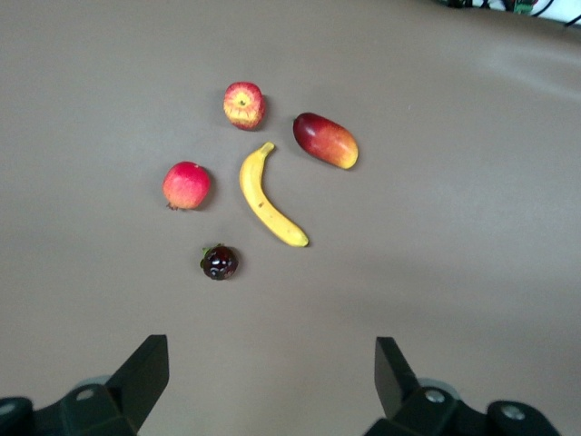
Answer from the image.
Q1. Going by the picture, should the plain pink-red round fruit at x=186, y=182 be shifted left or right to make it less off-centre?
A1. Right

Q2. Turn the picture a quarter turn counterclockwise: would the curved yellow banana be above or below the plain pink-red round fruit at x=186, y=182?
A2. Above

